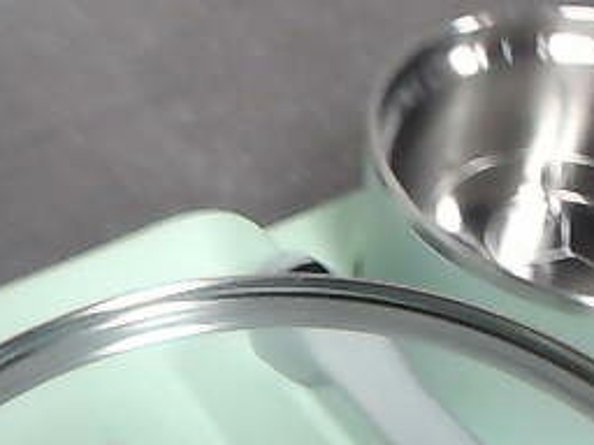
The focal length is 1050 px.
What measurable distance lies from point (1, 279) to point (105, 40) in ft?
0.648

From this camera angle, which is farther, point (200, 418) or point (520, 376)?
point (200, 418)

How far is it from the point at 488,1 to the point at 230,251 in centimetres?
35.1

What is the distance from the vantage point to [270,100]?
60.5 cm

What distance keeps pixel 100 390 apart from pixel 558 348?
21.2 centimetres

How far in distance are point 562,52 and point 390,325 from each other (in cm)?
26.5

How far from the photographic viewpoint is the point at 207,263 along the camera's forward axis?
40.1 centimetres

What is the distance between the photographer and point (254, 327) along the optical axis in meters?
0.184

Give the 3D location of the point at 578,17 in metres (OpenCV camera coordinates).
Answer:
(0.110, -0.080, 0.420)

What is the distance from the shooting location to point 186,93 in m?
0.608

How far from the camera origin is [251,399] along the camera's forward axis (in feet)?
1.180

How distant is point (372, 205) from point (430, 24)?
12.54 inches

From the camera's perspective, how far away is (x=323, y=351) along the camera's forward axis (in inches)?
12.97

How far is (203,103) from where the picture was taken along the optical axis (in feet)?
1.973

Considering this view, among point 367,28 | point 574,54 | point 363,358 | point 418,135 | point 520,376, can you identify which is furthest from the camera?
point 367,28

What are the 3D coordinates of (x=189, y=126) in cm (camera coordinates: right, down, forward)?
(-6.0, -5.4, 58.8)

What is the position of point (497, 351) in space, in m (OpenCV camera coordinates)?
(0.034, 0.022, 0.182)

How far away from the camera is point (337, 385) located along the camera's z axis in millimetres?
322

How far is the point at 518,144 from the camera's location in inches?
16.77

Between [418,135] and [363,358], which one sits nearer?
[363,358]

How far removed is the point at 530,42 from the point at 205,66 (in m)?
0.255

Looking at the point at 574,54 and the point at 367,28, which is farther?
the point at 367,28

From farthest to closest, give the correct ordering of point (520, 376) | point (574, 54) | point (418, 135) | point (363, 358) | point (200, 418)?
point (574, 54) > point (418, 135) > point (200, 418) > point (363, 358) > point (520, 376)
